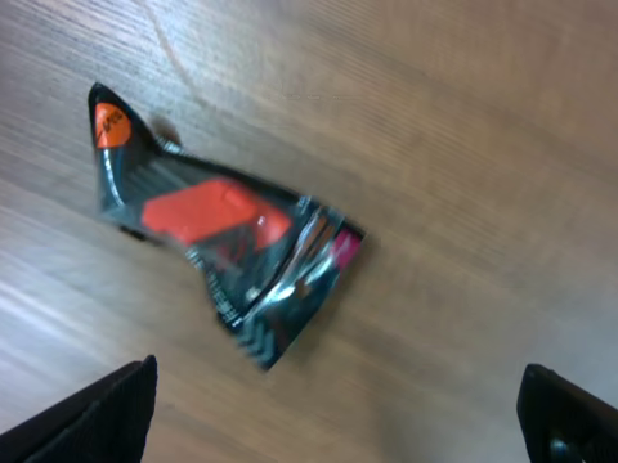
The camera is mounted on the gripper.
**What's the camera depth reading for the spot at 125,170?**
The spot at 125,170 lies at roughly 18.8 centimetres from the camera.

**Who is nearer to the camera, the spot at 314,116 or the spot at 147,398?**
Comparing the spot at 314,116 with the spot at 147,398, the nearer to the camera is the spot at 147,398.

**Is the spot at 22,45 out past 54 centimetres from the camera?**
No

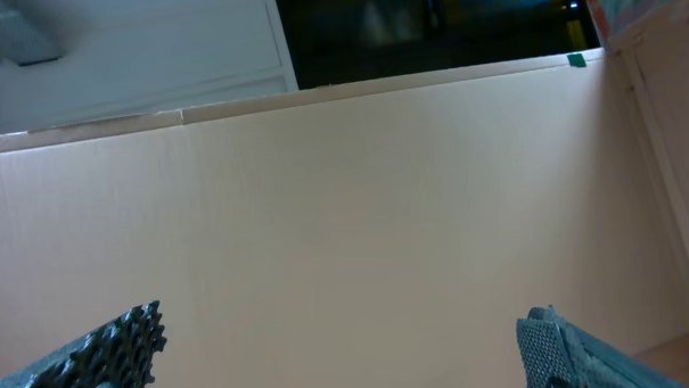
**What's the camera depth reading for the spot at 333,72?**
The spot at 333,72 lies at roughly 256.5 centimetres from the camera.

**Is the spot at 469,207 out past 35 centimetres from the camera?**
Yes

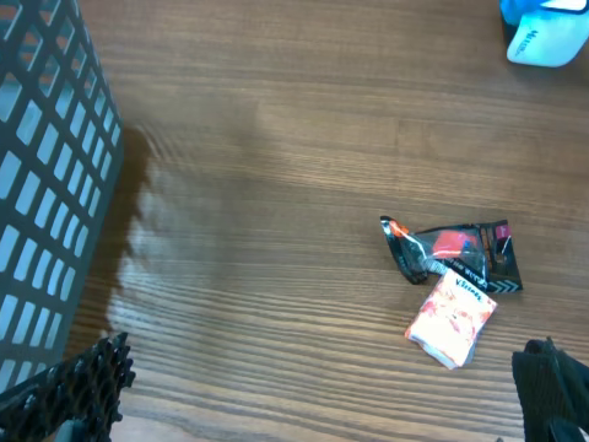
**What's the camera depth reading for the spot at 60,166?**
The spot at 60,166 lies at roughly 29.2 centimetres from the camera.

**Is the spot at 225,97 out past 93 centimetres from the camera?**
No

